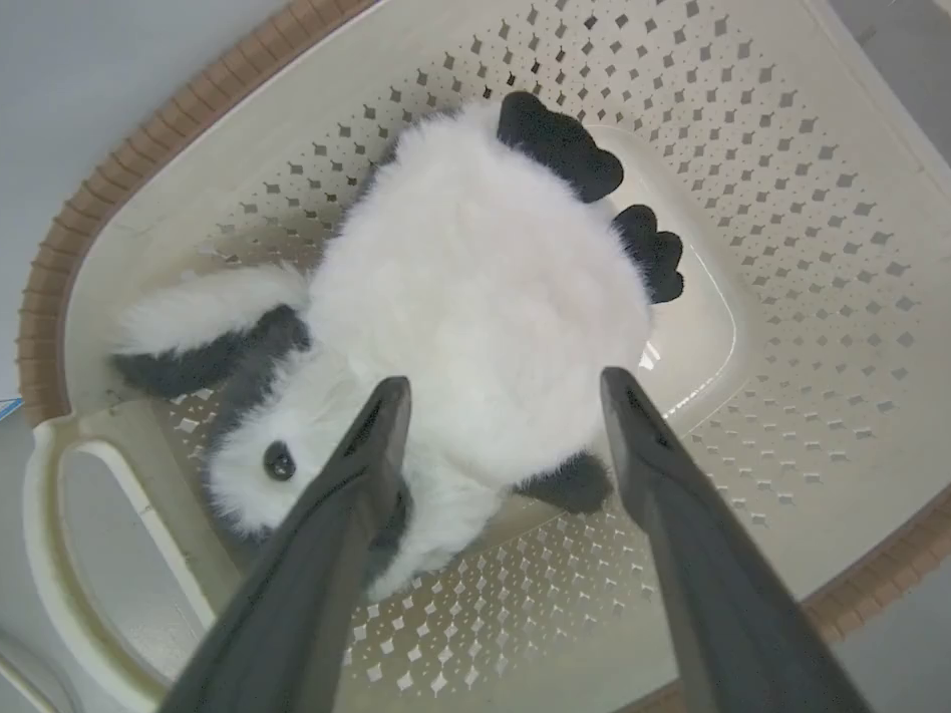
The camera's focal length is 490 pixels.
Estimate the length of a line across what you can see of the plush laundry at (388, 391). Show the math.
Real size ≈ 21.7 cm
Edge pixels: (211, 505), (656, 220)
Size in pixels = √((656 - 211)² + (505 - 220)²) = 528 px
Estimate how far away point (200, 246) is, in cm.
20.2
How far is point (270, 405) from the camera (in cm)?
19.0
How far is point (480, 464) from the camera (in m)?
0.198
